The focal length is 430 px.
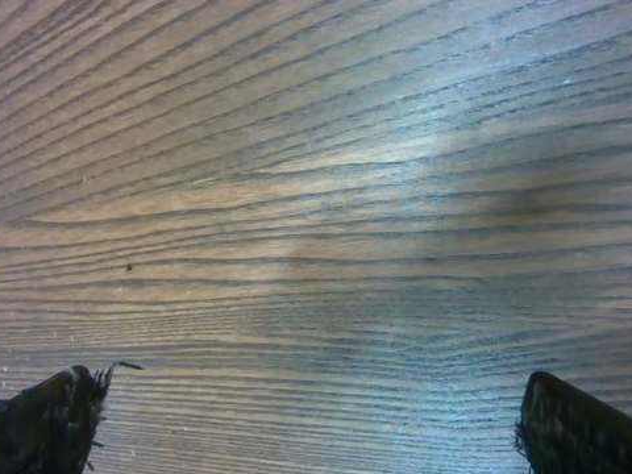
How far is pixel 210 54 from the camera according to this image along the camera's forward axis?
0.173 metres

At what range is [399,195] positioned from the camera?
157mm

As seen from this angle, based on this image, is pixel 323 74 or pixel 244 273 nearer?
pixel 323 74

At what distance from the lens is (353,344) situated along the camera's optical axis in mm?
174

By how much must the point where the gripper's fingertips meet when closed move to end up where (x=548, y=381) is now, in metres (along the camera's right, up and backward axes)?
(0.047, 0.005, 0.009)

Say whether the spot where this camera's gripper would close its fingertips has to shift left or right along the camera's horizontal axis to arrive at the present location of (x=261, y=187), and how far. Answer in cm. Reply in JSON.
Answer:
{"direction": "left", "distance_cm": 2.3}

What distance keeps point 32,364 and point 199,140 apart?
0.175 meters

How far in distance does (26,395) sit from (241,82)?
0.132 metres

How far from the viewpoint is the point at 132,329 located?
21.5cm

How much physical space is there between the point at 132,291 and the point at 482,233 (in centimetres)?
16.3

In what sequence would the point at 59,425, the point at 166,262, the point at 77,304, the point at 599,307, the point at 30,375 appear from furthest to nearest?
the point at 30,375 → the point at 77,304 → the point at 166,262 → the point at 599,307 → the point at 59,425

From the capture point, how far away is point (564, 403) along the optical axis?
79 mm

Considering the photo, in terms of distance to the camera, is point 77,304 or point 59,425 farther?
point 77,304

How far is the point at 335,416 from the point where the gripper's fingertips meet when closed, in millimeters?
98

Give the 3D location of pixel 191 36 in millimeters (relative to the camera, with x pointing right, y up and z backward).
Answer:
(-51, 83, -175)

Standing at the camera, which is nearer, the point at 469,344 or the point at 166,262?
the point at 469,344

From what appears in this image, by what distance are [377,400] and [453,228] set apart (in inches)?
3.05

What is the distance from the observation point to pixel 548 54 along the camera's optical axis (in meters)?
0.133

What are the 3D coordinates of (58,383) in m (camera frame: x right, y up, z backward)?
(-0.050, -0.028, -0.082)

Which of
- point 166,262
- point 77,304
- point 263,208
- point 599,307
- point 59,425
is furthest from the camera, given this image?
point 77,304

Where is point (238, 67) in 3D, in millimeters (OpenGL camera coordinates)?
(-31, 68, -170)

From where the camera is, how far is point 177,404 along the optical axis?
0.213m

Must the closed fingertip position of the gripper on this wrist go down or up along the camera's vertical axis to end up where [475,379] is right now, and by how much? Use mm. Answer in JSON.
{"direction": "down", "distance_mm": 19}

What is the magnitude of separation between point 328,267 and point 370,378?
49 millimetres

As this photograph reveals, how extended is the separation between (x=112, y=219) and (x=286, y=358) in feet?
0.352

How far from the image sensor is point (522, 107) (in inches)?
5.45

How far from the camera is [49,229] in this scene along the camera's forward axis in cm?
22.2
